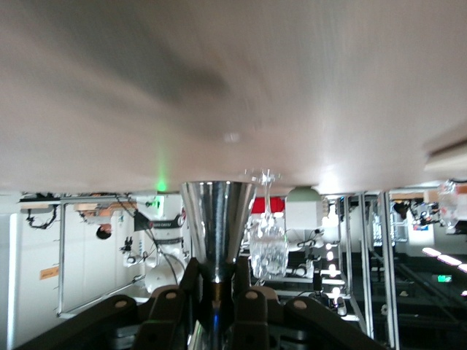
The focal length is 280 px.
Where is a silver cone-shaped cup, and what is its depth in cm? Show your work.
Position in the image: (217, 205)
Endpoints: (218, 181), (218, 282)
Apparent size = 282 - 181 = 101 px
Real size: about 4.8 cm
Distance from the camera = focal length * real size / apparent size = 280 * 4.8 / 101 = 13.3 cm
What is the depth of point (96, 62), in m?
0.10
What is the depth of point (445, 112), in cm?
17.5
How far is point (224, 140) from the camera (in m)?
0.23
